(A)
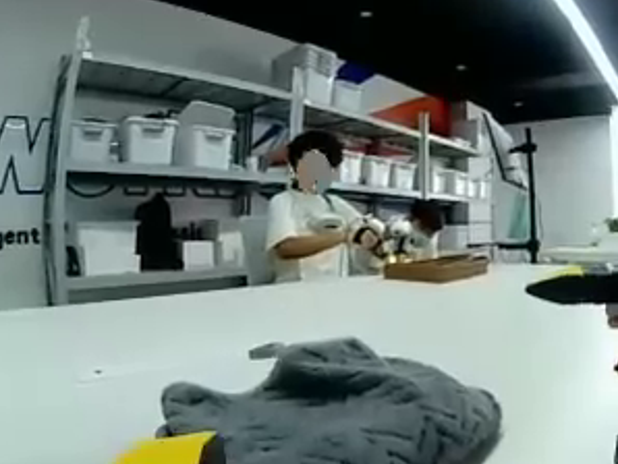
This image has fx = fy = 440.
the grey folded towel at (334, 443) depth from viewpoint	0.8 ft
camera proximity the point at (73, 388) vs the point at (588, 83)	the point at (73, 388)
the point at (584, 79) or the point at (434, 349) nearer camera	the point at (434, 349)
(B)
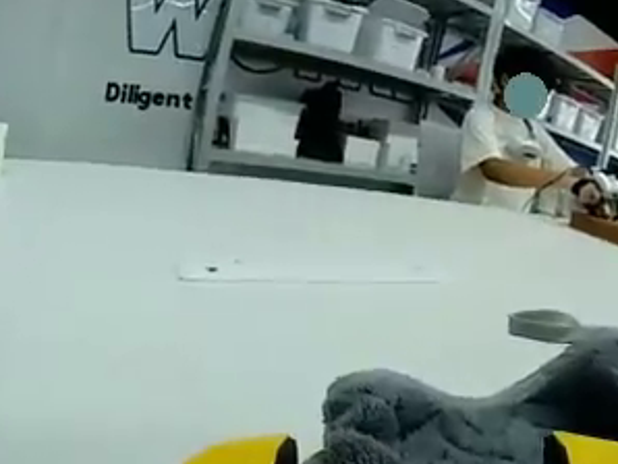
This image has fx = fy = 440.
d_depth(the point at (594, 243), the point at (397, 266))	1.4 ft
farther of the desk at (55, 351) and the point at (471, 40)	the point at (471, 40)
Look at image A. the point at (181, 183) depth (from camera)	9.4 ft
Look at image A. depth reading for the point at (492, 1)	9.8 ft
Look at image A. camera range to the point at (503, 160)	6.6 ft
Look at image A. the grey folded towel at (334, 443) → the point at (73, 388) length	1.2 ft
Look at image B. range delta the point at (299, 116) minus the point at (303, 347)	6.8 ft
